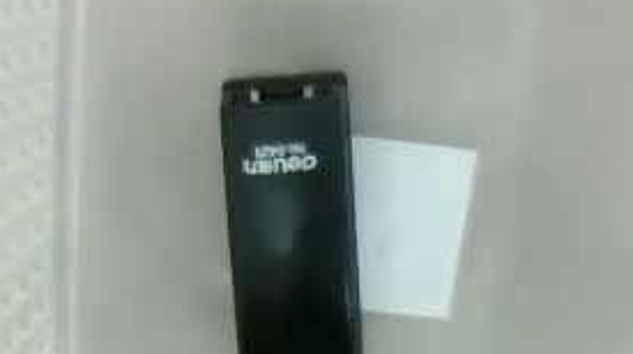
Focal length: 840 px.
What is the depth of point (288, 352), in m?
0.193
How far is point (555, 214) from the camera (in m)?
0.228
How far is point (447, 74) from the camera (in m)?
0.219
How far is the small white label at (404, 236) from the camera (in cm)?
24.2
